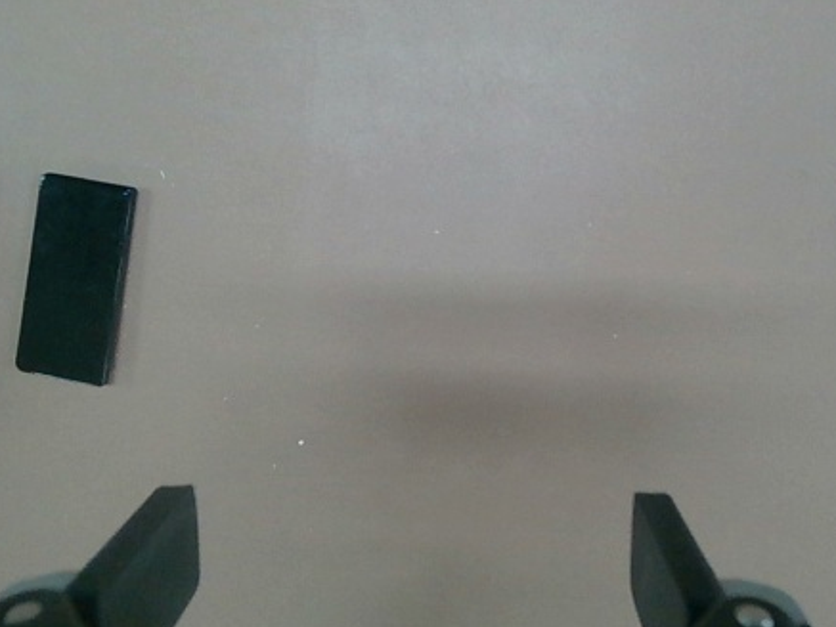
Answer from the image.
the phone est. width - 8 cm
the phone range from camera - 57 cm
the phone major axis length - 16 cm
